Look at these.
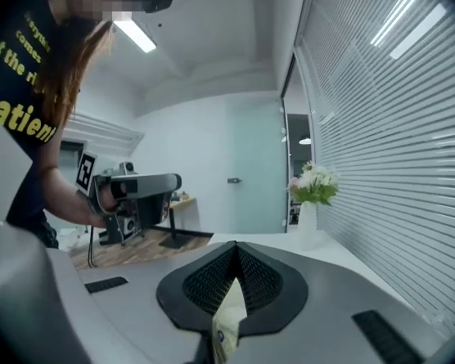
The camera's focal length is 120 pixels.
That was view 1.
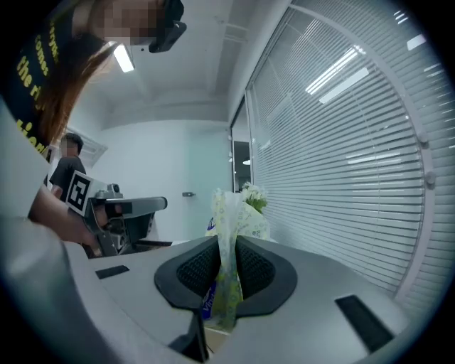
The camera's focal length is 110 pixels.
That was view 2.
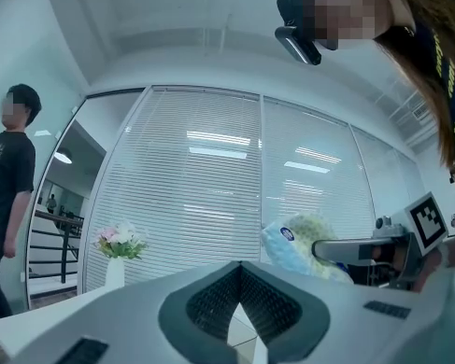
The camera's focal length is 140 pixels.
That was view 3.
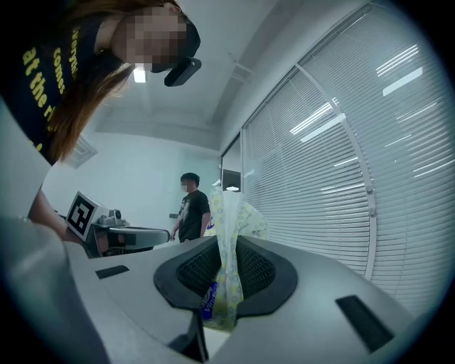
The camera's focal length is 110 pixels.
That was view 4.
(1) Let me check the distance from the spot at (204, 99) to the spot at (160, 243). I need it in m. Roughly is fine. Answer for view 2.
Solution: 3.2 metres
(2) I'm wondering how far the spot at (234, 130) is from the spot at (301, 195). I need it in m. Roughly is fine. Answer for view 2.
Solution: 1.9 metres
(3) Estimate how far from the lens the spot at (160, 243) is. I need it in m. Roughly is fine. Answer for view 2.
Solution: 1.7 metres
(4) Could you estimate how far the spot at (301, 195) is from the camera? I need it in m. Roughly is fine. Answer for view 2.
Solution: 0.5 metres
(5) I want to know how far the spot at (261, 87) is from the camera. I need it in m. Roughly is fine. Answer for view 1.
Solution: 1.8 metres
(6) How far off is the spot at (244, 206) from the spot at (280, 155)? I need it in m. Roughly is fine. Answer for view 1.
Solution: 1.0 metres
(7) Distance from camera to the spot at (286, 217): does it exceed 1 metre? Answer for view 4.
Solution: no
